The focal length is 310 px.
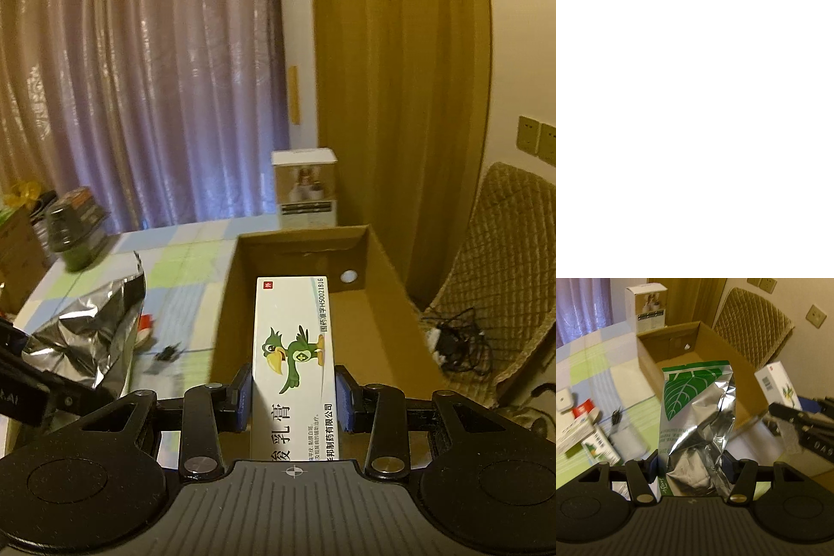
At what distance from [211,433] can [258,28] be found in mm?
1635

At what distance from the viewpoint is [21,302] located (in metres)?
1.092

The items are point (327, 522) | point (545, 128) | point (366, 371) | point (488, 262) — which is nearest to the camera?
point (327, 522)

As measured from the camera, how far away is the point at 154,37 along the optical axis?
1.141m

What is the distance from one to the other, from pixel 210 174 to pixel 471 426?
1.706m

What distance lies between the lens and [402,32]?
574mm

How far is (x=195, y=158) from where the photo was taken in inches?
61.68

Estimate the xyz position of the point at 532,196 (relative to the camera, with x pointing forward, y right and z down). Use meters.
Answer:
(0.542, 0.573, -0.197)

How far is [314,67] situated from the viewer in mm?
641

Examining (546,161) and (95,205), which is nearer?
(546,161)

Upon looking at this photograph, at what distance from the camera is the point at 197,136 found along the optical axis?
1492mm

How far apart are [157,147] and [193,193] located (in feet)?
1.098

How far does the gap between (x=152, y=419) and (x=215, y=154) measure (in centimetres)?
164.4

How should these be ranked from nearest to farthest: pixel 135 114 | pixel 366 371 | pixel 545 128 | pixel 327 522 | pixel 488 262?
1. pixel 327 522
2. pixel 366 371
3. pixel 545 128
4. pixel 488 262
5. pixel 135 114

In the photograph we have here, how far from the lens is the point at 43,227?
1352mm

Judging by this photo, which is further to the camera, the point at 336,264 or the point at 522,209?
the point at 522,209

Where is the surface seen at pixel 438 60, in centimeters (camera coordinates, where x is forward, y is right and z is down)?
(61.0, 40.0, -57.1)

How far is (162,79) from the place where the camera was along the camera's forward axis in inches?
50.53

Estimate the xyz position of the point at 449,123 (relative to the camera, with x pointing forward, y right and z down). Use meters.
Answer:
(0.712, 0.460, -0.433)

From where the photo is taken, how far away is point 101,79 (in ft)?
3.886

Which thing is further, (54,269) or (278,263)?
(54,269)

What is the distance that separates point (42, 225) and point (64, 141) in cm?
47.4

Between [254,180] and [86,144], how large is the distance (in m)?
0.949
